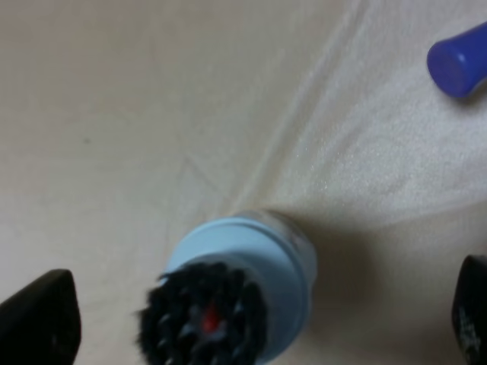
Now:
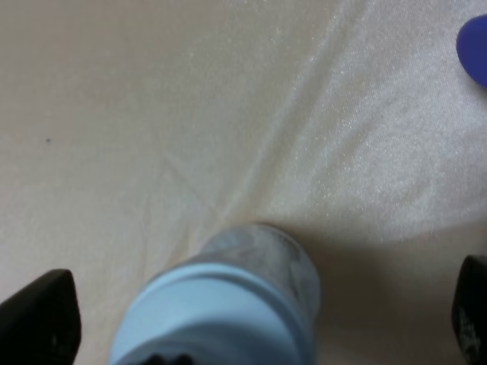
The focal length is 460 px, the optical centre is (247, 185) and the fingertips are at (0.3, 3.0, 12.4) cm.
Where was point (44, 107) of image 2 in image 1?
[81, 111]
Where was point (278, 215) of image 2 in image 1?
[282, 204]
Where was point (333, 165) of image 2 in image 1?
[329, 162]
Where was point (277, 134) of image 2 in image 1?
[281, 137]
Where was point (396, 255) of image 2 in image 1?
[382, 238]
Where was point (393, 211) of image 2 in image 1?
[379, 201]
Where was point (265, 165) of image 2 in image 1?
[271, 162]
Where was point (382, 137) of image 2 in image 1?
[370, 139]
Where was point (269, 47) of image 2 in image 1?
[275, 63]
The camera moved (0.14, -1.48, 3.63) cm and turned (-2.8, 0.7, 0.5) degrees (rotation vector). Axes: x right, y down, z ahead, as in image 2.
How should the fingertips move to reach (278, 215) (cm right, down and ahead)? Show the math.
Match in image 1: (282, 204)
Lens distortion: small
With the camera's turn undone = (282, 204) rotated by (2.8, -0.7, -0.5) degrees = (276, 181)
Shift in y = 181 − 215 = -34 px
Pixels from centre = 181 − 185 = -4 px
Depth = (focal length × move down − pixels from centre × move ahead) ÷ shift = (460 × (-1.48) − (-4) × 3.63) ÷ (-34) = (-680.8 − (-14.52)) ÷ (-34) = -666.28 ÷ (-34) = 19.6 cm
Right of the camera = (x − centre x) × depth ÷ focal length = (278 − 247) × 19.6 ÷ 460 = 1.3 cm
Down from the camera = (y − centre y) × depth ÷ focal length = (215 − 185) × 19.6 ÷ 460 = 1.3 cm
From the fingertips = (right, down, depth) − fingertips = (1.3, 1.3, 19.6) − (0.3, 3.0, 12.4) = (1.0, -1.7, 7.2) cm
Would the fingertips close on that exact spot? no
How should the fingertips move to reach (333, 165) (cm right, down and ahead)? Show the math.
Match in image 1: (329, 162)
Lens distortion: small
With the camera's turn undone = (329, 162) rotated by (2.8, -0.7, -0.5) degrees = (323, 139)
Shift in y = 139 − 165 = -26 px
Pixels from centre = 139 − 185 = -46 px
Depth = (focal length × move down − pixels from centre × move ahead) ÷ shift = (460 × (-1.48) − (-46) × 3.63) ÷ (-26) = (-680.8 − (-166.98)) ÷ (-26) = -513.82 ÷ (-26) = 19.8 cm
Right of the camera = (x − centre x) × depth ÷ focal length = (333 − 247) × 19.8 ÷ 460 = 3.7 cm
Down from the camera = (y − centre y) × depth ÷ focal length = (165 − 185) × 19.8 ÷ 460 = -0.9 cm
From the fingertips = (right, down, depth) − fingertips = (3.7, -0.9, 19.8) − (0.3, 3.0, 12.4) = (3.4, -3.9, 7.4) cm
Would the fingertips close on that exact spot? no
